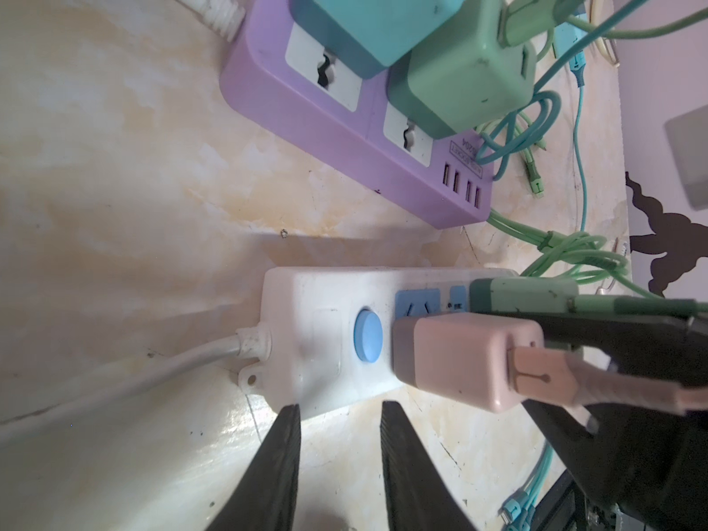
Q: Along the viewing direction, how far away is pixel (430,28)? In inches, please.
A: 3.8
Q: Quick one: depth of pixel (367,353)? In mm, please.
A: 120
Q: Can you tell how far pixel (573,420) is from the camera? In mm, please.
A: 130
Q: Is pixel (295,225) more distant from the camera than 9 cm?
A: yes
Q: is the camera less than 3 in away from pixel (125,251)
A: no
